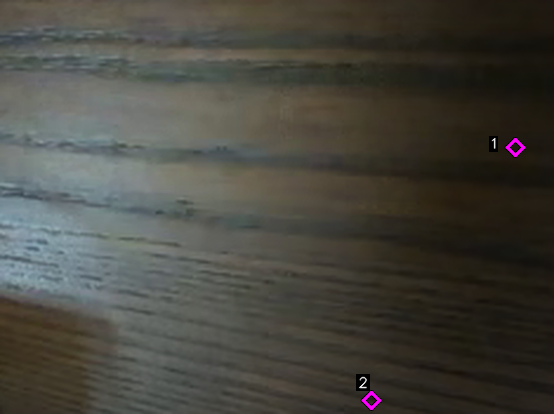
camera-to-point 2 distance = 10.5 cm
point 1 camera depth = 8.8 cm
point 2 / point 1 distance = 3.8 cm
